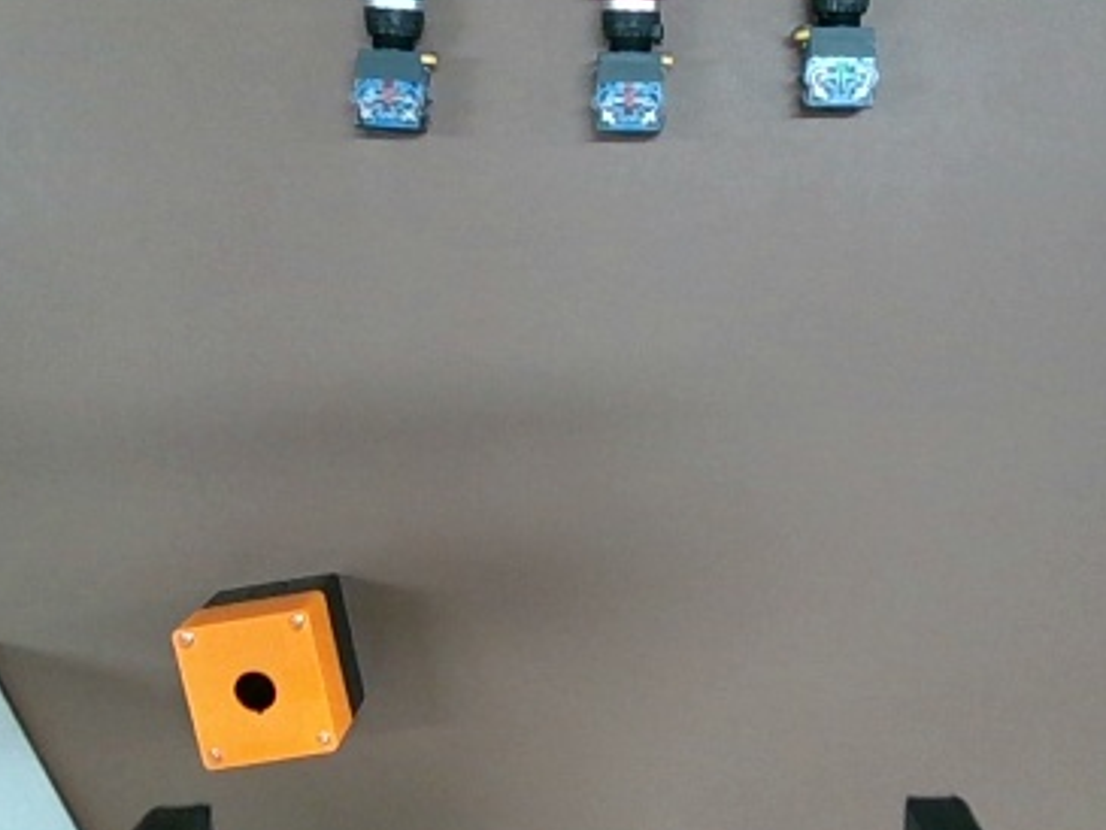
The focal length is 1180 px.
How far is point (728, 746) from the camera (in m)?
0.670
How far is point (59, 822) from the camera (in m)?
0.662
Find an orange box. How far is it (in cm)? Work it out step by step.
Location: (271, 670)
Opposite edges: (185, 690), (351, 657)
Size in the image = √((351 - 185)² + (690 - 657)²) = 169 px
True size ≈ 8.5 cm
Depth = focal length · true size / size in the image = 1180 · 8.5 / 169 = 59.3 cm
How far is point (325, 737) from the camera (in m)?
0.605
